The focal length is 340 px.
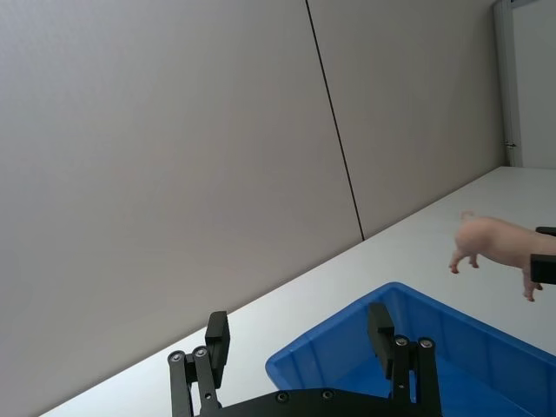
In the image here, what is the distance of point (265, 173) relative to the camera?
1.778ft

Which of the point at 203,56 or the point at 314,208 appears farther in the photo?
the point at 314,208

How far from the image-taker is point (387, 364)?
15.5 cm

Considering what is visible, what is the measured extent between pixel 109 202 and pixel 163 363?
0.232 metres

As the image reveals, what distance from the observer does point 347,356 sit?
14.08 inches

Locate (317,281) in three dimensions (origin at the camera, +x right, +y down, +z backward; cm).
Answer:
(6.2, 12.8, -56.0)

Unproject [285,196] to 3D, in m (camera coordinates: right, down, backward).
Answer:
(0.010, -0.011, -0.565)

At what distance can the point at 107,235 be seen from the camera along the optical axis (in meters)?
0.450

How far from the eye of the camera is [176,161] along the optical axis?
47.8cm

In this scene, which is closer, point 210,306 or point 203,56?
point 203,56

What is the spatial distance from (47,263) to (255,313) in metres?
0.288

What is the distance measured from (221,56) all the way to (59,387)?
0.502 meters

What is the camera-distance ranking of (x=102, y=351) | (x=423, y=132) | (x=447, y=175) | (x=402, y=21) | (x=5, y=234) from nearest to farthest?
(x=5, y=234), (x=102, y=351), (x=402, y=21), (x=423, y=132), (x=447, y=175)

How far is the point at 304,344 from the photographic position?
329 mm

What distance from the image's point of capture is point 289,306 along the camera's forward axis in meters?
0.518

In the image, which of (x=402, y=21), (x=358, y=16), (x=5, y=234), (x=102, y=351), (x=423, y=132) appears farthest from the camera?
(x=423, y=132)

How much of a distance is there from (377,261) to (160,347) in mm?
364

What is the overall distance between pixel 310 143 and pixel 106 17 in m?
0.332

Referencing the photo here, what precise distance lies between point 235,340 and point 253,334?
0.084 feet

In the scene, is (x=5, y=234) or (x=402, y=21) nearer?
(x=5, y=234)

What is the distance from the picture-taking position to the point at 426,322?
354 mm

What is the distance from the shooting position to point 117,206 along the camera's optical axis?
451mm

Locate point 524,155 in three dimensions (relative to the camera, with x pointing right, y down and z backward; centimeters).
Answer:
(52.6, -10.4, -72.8)
